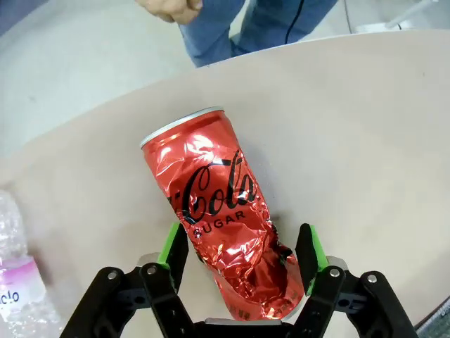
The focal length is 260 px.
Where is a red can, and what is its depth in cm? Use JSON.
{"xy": [197, 163], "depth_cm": 12.1}
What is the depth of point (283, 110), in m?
0.17
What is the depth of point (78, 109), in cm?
100.0
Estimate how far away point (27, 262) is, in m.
0.14
